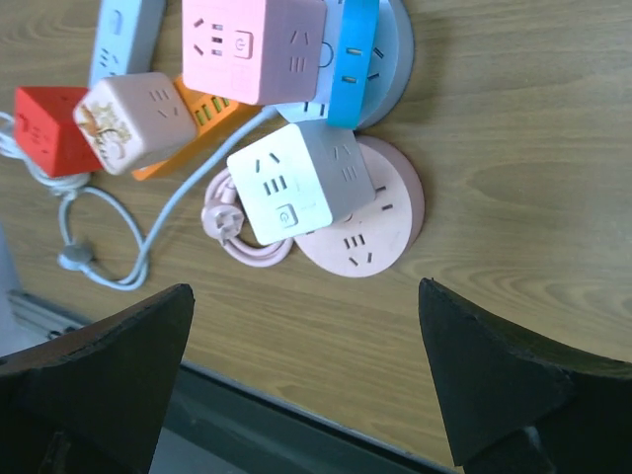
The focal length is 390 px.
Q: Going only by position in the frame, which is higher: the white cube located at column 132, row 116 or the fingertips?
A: the white cube located at column 132, row 116
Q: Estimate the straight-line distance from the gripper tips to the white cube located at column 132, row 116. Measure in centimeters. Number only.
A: 20.0
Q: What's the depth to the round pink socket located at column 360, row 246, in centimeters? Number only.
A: 27.5
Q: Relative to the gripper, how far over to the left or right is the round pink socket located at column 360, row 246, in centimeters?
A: 3.6 right
